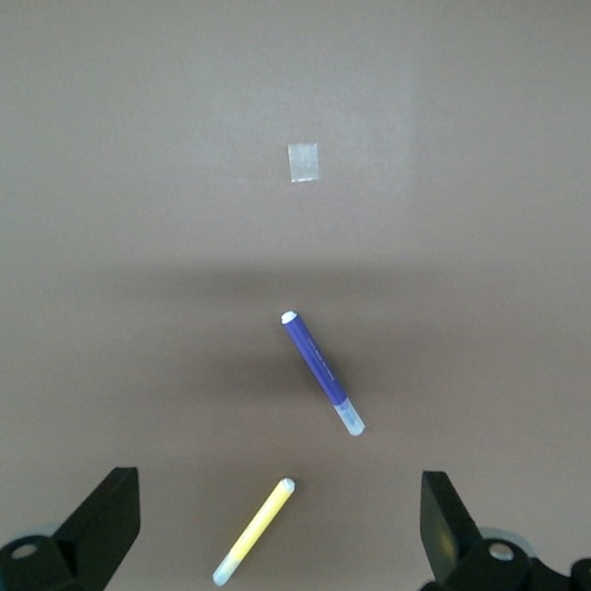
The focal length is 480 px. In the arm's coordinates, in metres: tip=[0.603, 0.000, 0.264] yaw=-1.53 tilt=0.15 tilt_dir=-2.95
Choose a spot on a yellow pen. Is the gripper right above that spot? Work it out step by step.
Yellow pen: at (276, 499)
Going straight down, the gripper lands at: (293, 301)
Error right in the picture ≈ -0.022 m
Error up in the picture ≈ -0.191 m
Picture right, in the arm's axes = (cos(yaw), sin(yaw)) = (cos(-1.53), sin(-1.53)) = (0.041, -0.999)
Picture up, in the arm's axes = (-sin(yaw), cos(yaw)) = (0.999, 0.041)
Move = error right × picture right + error up × picture up = -0.022 × (0.041, -0.999) + (-0.191) × (0.999, 0.041) = (-0.192, 0.014) m
Goal = tip + move = (0.603, 0.000) + (-0.192, 0.014) = (0.411, 0.014) m
Distance to move = √((-0.192)² + 0.014²) = 0.193 m
Lined up (within 0.02 m)? 0.193 ≥ 0.02, so no
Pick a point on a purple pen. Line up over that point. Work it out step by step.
Purple pen: at (296, 326)
Going straight down, the gripper lands at: (293, 301)
Error right in the picture ≈ 0.002 m
Error up in the picture ≈ -0.022 m
Picture right, in the arm's axes = (cos(yaw), sin(yaw)) = (cos(-1.53), sin(-1.53)) = (0.041, -0.999)
Picture up, in the arm's axes = (-sin(yaw), cos(yaw)) = (0.999, 0.041)
Move = error right × picture right + error up × picture up = 0.002 × (0.041, -0.999) + (-0.022) × (0.999, 0.041) = (-0.022, -0.003) m
Goal = tip + move = (0.603, 0.000) + (-0.022, -0.003) = (0.581, -0.003) m
Distance to move = √((-0.022)² + (-0.003)²) = 0.022 m
Lined up before moving (within 0.02 m)? 0.022 ≥ 0.02, so no
